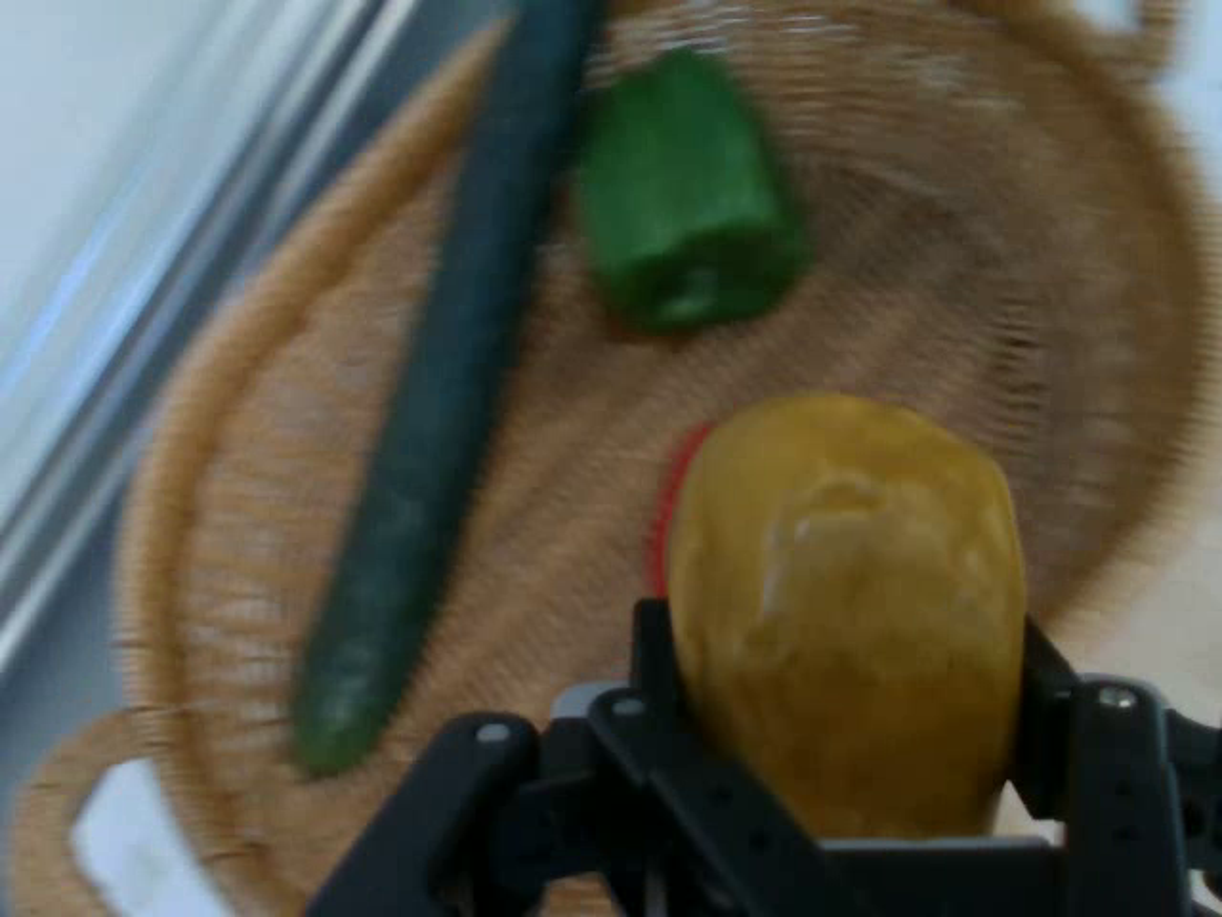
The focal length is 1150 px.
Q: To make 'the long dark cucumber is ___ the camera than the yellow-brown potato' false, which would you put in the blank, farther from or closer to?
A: closer to
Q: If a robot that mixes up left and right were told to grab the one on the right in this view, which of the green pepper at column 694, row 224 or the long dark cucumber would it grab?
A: the long dark cucumber
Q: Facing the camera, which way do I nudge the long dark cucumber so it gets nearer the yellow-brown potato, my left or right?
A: left
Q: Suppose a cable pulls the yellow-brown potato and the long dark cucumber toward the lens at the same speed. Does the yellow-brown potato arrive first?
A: yes
